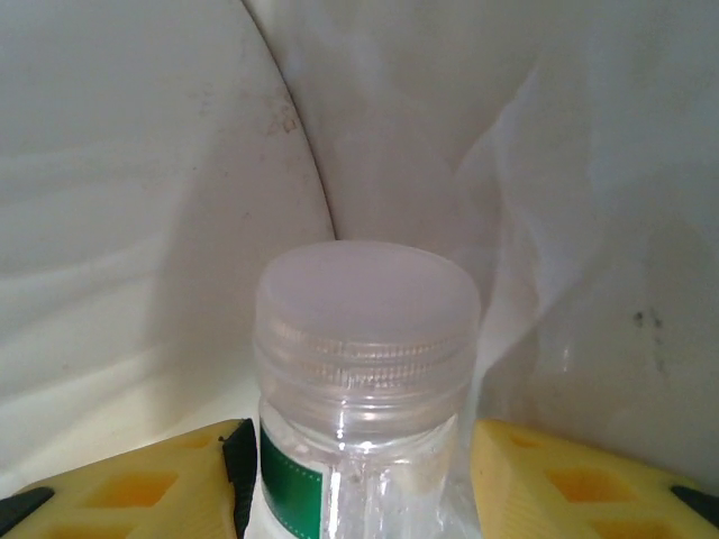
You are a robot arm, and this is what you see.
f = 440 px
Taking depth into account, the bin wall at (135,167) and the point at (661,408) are 10.0 centimeters apart.
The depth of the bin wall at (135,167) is 8.5 centimeters.
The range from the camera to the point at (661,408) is 6.6 centimeters.
